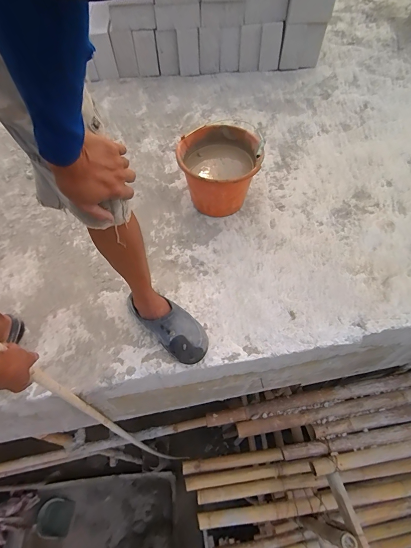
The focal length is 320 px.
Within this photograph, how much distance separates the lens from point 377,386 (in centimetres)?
137.4

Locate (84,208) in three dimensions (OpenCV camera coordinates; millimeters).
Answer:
(-187, -102, 491)

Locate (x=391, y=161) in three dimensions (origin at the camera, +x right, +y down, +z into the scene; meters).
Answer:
(0.737, -0.449, 1.257)

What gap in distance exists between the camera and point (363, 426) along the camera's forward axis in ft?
4.223

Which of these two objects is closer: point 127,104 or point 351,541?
point 351,541

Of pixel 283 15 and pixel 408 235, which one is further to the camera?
pixel 283 15

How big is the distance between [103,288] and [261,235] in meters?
0.539

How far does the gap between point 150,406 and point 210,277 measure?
48.0 centimetres

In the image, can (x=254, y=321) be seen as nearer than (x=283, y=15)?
Yes

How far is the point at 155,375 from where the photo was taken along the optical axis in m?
0.836

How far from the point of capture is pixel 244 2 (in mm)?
1373

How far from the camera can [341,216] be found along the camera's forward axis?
1.107 meters

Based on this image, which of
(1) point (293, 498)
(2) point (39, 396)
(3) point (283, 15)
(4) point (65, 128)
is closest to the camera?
(4) point (65, 128)

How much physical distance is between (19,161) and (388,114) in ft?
5.106

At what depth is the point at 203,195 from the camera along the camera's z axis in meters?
0.990

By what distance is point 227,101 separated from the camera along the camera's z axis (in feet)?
4.792

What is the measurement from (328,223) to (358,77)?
0.964 m

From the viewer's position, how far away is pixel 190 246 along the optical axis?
41.02 inches

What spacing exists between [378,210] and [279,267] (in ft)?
1.472

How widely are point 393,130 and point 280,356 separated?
1132mm

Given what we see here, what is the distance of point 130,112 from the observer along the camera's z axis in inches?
55.34

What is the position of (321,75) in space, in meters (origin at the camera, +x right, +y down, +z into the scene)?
(0.560, -0.959, 1.529)

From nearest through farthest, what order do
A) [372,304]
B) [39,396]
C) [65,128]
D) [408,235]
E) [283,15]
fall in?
[65,128], [39,396], [372,304], [408,235], [283,15]
